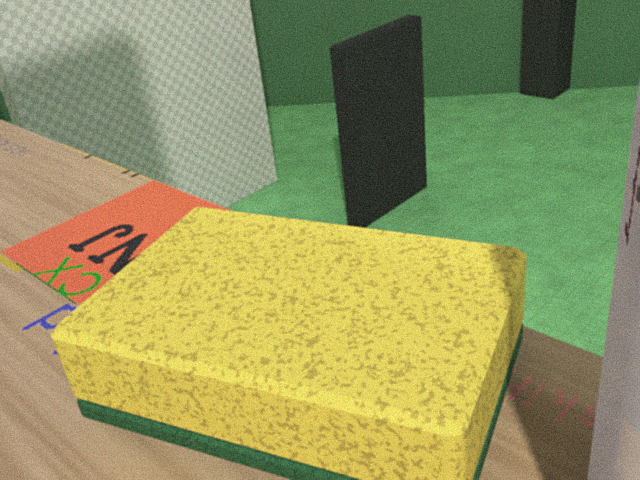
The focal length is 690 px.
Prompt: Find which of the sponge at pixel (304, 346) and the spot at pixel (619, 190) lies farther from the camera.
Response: the spot at pixel (619, 190)

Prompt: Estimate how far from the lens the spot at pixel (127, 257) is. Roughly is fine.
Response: 10in

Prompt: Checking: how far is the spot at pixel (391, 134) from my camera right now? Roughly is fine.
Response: 57in

